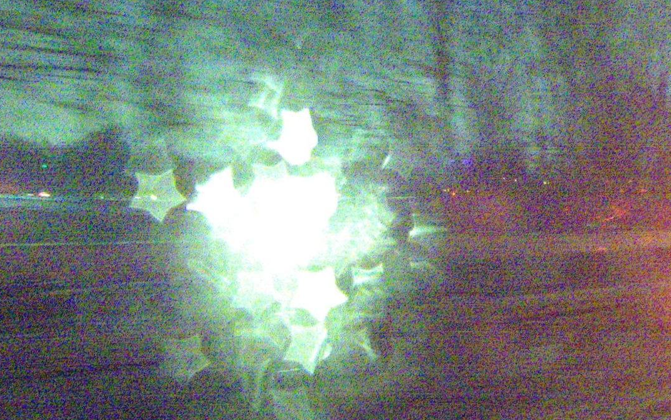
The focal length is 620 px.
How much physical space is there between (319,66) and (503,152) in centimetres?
677

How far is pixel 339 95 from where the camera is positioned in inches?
341

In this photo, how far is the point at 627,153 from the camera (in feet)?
41.7

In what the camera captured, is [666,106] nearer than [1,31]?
No

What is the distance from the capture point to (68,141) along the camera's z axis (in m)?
12.4

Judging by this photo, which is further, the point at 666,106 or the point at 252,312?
the point at 252,312

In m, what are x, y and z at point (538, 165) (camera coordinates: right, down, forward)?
(5.26, -1.10, 15.70)

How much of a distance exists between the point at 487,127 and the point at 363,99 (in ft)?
18.8

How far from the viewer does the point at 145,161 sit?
29.5 feet

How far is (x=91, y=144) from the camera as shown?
10860 mm

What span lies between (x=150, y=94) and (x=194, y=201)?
237cm

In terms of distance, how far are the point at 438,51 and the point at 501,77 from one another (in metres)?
3.72

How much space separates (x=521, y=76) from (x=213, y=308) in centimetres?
1091

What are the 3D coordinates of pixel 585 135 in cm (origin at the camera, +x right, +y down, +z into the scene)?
(515, -146, 1246)

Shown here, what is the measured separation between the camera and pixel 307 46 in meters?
6.96

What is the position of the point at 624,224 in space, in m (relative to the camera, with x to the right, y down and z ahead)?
(2.68, 0.13, 5.62)

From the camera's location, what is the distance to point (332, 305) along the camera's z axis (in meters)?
16.8

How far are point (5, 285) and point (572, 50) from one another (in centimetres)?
985

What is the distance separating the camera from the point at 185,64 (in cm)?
958

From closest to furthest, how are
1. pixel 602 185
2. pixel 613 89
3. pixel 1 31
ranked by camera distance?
1. pixel 1 31
2. pixel 613 89
3. pixel 602 185

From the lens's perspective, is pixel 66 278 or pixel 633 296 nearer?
pixel 66 278

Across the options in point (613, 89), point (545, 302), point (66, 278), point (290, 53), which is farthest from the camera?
point (613, 89)

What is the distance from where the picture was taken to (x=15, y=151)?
23.5ft
